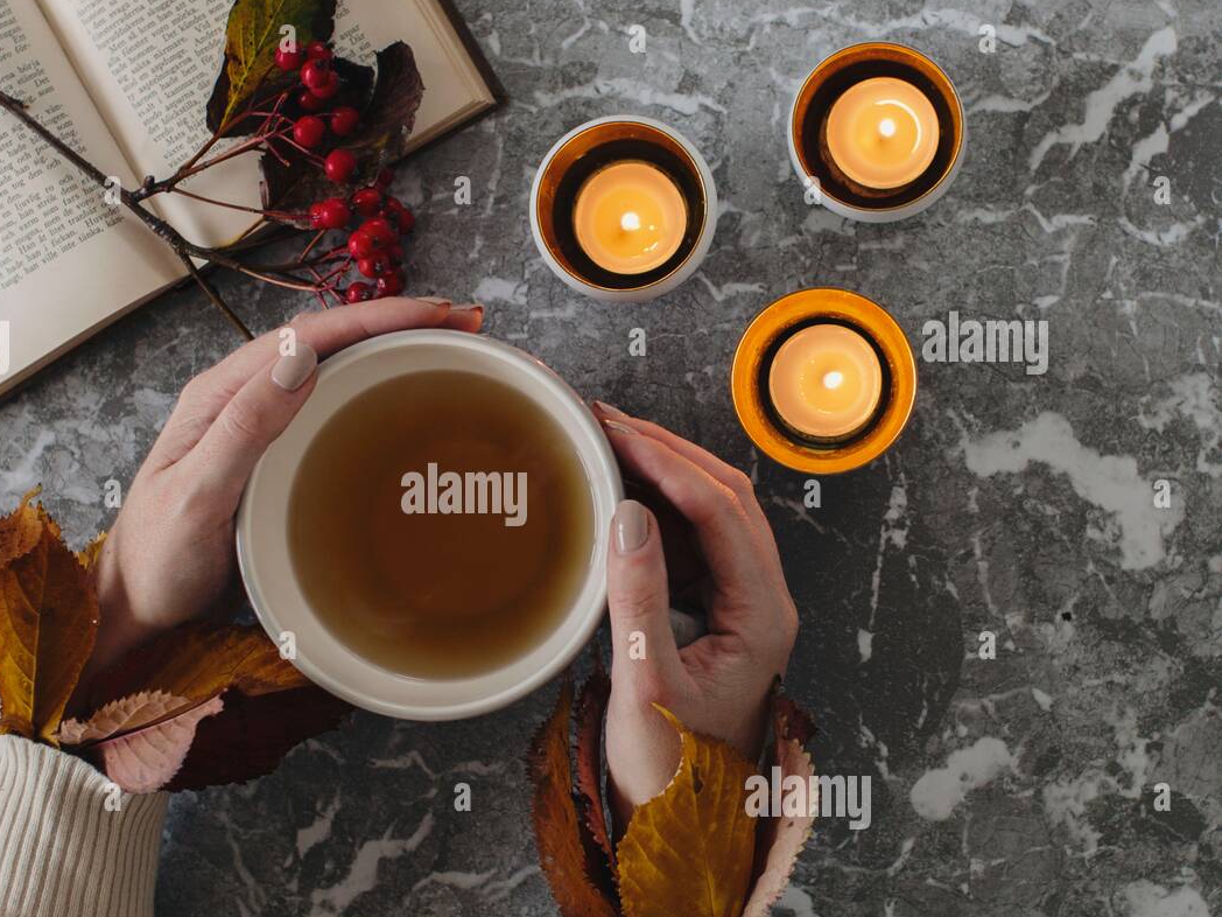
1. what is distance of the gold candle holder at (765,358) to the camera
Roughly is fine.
From the viewpoint of this photo, the gold candle holder at (765,358) is 53 cm away.
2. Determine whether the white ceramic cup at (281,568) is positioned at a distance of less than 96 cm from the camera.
yes
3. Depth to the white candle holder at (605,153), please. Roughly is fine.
The camera's distance to the white candle holder at (605,153) comes out to 53 cm.
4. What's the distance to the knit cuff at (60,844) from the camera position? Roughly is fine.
The camera depth at the knit cuff at (60,844) is 51 cm.
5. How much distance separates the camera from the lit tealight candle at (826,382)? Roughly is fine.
In this image, the depth of the lit tealight candle at (826,382) is roughly 53 cm.
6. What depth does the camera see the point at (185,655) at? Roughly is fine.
The distance between the lens and the point at (185,655) is 51 cm.
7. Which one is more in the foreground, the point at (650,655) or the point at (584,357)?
Of the point at (650,655) and the point at (584,357), the one in front from the camera's view is the point at (650,655).
